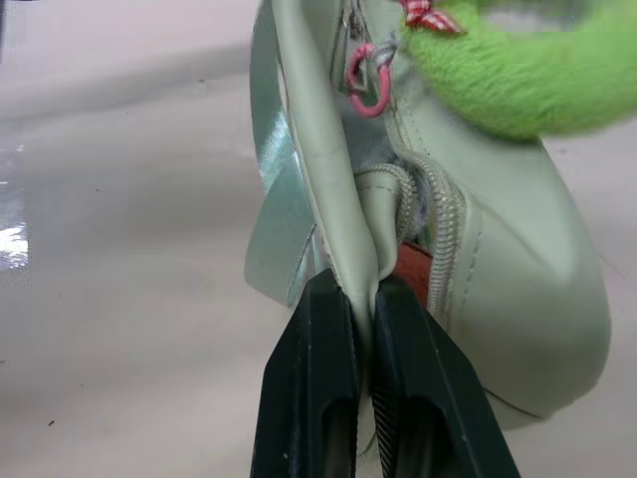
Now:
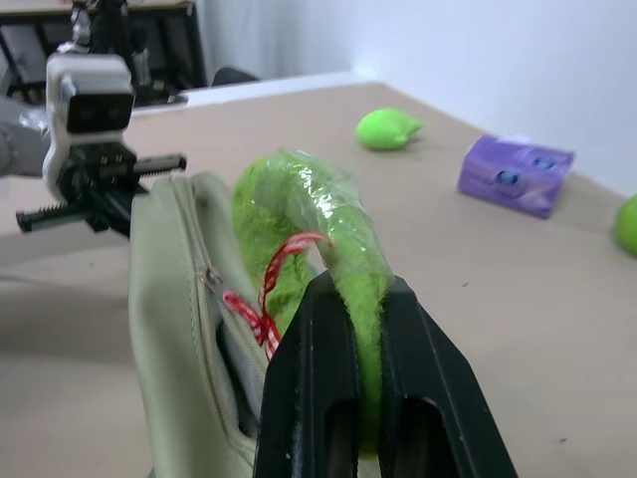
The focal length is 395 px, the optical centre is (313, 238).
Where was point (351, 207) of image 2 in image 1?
moved
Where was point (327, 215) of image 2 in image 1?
moved
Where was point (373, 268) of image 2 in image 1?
moved
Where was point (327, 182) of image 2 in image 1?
moved
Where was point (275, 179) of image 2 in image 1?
moved
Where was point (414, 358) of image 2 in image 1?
on the gripper
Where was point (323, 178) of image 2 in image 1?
moved
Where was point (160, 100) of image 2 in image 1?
out of view
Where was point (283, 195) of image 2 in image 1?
out of view
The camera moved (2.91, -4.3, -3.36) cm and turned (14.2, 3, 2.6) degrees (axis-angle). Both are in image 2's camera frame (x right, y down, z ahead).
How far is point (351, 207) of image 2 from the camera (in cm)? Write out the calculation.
Same point in image 1: it moved, so can't triangulate
Depth ≈ 8.8 cm
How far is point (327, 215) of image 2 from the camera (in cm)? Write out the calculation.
Same point in image 1: it moved, so can't triangulate
Depth ≈ 8.9 cm
